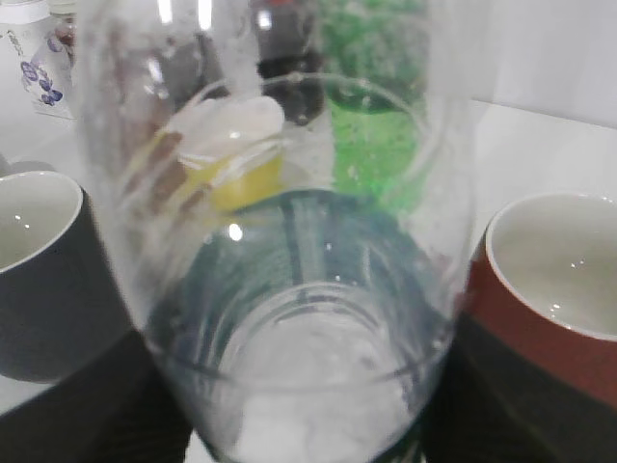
Query: For my depth test, please say which of pixel (121,347) and pixel (577,415) is the farther object.
A: pixel (121,347)
B: pixel (577,415)
Result: A
Query: For my depth test, please say which of pixel (468,432) and pixel (541,60) is the farther object.
A: pixel (541,60)
B: pixel (468,432)
Result: A
Query: What's the depth to pixel (61,403)?
A: 6.9 cm
B: 3.2 cm
Result: A
Query: Give the depth of pixel (546,388) relative to the camera.
A: 15.6 cm
B: 7.2 cm
Result: B
